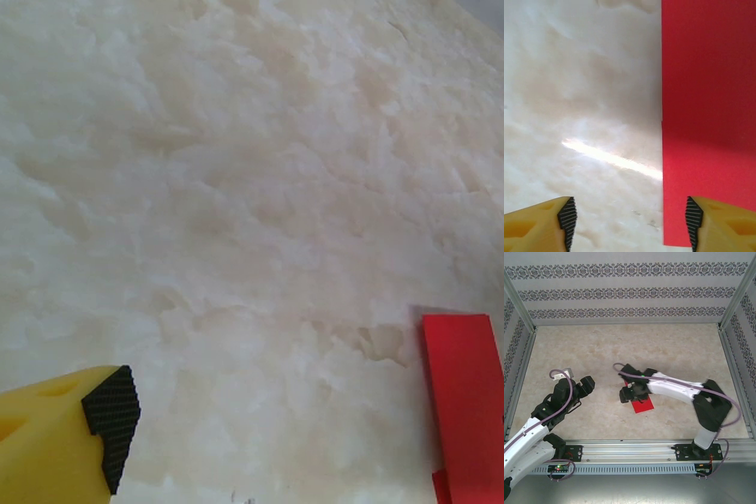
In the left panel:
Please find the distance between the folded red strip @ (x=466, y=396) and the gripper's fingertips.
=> 10.2 inches
